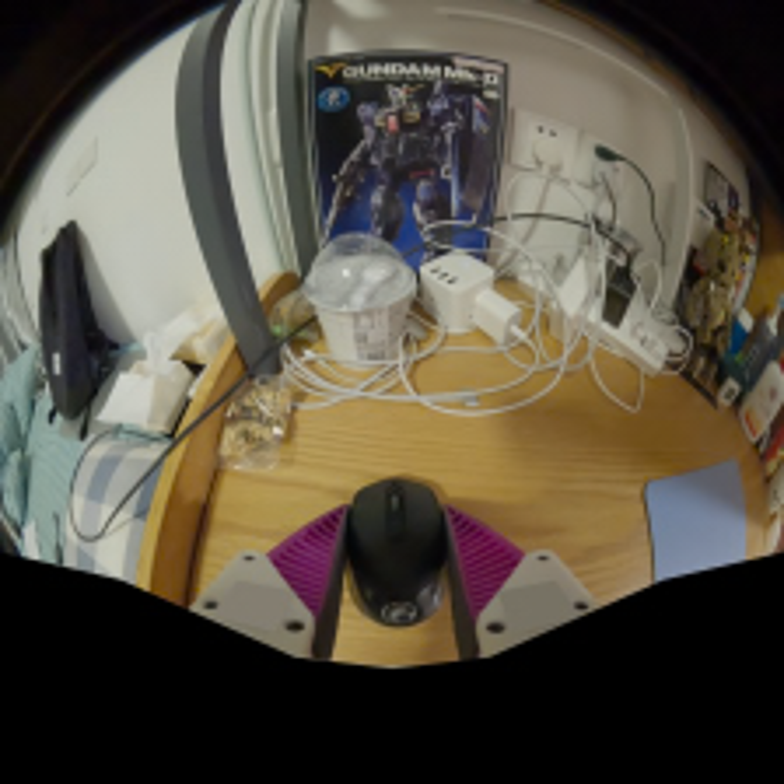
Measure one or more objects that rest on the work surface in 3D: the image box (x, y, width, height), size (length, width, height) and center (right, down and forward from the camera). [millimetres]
clear plastic bag: [220, 374, 74, 98], [80, 59, 24], [-113, 27, 240] mm

